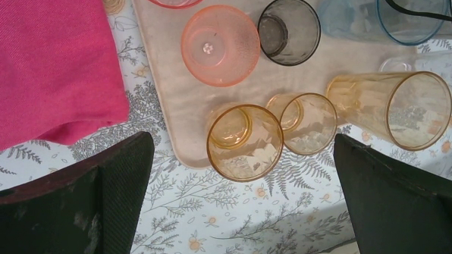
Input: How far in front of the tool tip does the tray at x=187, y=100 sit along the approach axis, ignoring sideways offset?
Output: 0.163 m
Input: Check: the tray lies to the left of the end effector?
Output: Yes
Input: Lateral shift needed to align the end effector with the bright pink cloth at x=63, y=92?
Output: Left: 0.185 m
